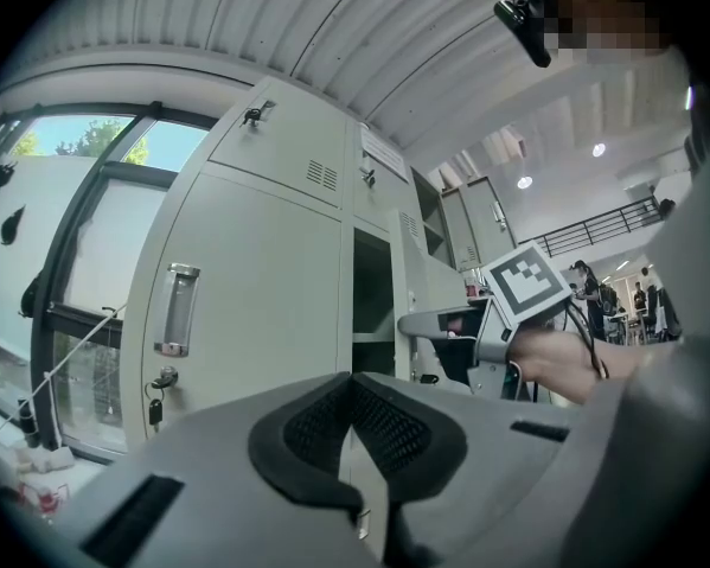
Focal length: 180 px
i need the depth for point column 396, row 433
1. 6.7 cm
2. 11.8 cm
1
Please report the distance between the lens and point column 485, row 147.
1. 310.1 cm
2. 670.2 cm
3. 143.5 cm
1
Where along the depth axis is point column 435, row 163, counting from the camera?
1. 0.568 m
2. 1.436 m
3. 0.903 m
2
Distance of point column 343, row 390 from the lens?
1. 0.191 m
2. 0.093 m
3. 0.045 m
2
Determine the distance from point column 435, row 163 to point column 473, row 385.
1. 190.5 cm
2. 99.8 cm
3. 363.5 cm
1
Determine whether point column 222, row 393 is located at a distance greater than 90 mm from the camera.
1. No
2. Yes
2
